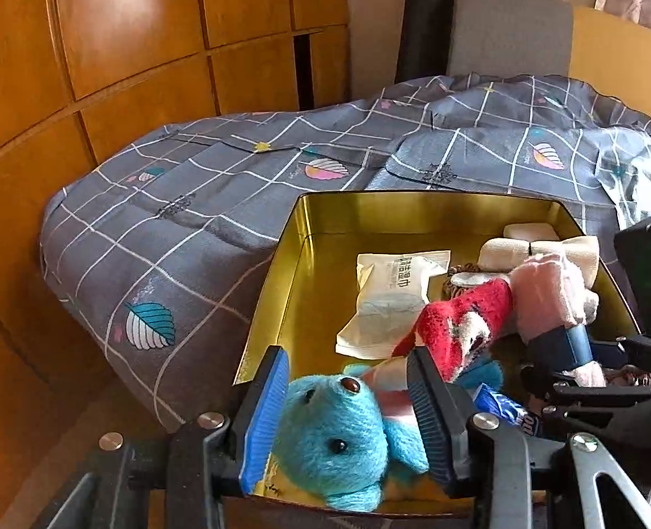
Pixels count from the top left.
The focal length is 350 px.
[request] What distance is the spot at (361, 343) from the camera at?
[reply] Approx. 0.234 m.
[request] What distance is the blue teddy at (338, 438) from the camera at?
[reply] Approx. 0.151 m.
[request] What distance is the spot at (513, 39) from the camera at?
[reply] Approx. 0.754 m.
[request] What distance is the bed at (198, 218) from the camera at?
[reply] Approx. 0.422 m.
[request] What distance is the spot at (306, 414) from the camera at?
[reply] Approx. 0.160 m.
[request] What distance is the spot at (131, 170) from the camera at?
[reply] Approx. 0.582 m.
